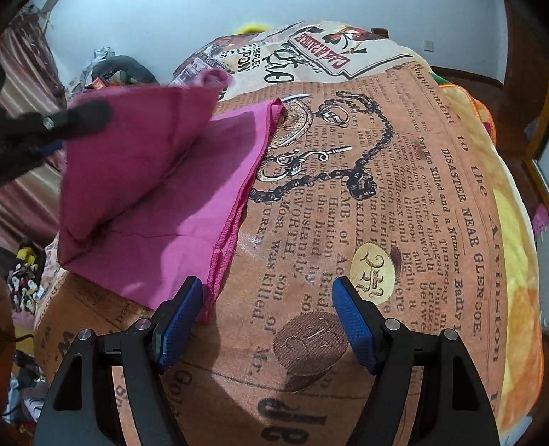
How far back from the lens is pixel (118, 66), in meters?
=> 0.987 m.
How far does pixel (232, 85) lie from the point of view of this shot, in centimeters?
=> 37.4 cm.
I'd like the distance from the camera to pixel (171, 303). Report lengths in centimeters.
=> 8.2 cm.
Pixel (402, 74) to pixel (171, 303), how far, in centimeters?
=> 39.2 cm.
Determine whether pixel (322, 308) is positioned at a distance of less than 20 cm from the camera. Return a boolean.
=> True
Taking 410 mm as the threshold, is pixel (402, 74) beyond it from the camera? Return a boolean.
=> False
